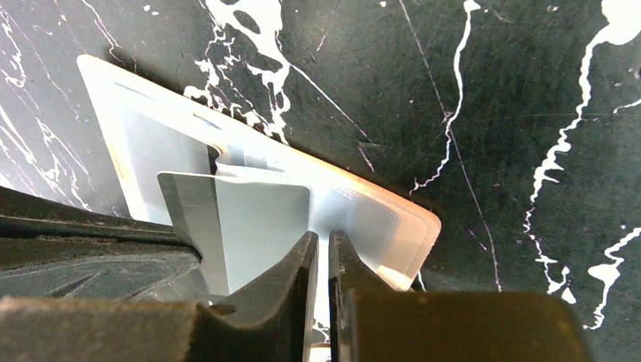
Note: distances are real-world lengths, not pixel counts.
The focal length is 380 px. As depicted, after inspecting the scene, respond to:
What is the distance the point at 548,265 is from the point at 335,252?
0.212 feet

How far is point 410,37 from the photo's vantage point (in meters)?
0.094

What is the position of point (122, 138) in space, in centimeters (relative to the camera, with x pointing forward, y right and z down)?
(19.1, -9.6, -2.1)

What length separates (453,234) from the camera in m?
0.123

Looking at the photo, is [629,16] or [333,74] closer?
[629,16]

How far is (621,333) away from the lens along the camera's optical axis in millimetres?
111

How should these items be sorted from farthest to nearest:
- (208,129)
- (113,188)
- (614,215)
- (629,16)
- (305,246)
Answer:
(113,188) > (208,129) > (305,246) > (614,215) > (629,16)

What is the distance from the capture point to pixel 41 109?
22.7 cm

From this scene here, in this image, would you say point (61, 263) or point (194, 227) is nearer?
point (61, 263)

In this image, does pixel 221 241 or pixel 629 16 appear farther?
pixel 221 241

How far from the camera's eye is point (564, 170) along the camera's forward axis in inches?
3.63

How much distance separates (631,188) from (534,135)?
2.5 centimetres

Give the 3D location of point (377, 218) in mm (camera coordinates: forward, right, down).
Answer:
(134, 20, 13)

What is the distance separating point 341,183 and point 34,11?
0.154m

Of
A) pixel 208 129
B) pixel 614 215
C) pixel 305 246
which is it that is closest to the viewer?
pixel 614 215

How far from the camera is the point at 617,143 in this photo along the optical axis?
0.082 m

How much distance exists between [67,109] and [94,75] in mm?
52

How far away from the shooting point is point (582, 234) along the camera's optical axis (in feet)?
0.326

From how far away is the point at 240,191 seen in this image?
0.148m

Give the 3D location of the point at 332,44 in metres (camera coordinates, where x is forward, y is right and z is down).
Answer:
(0.106, 0.003, -0.037)

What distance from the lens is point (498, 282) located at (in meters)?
0.125

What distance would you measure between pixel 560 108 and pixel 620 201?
0.095ft
